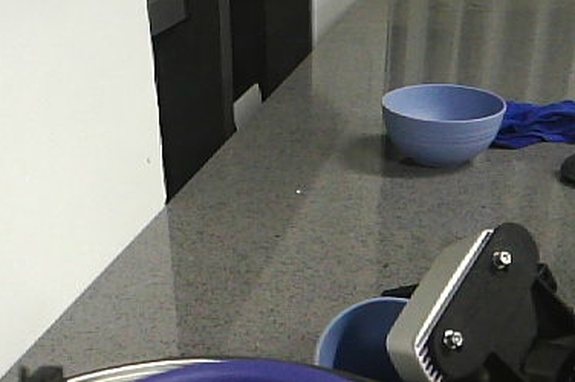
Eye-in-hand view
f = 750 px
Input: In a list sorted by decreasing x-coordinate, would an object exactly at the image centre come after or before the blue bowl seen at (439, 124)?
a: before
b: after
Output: b
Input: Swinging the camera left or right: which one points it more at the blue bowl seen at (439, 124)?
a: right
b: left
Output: a
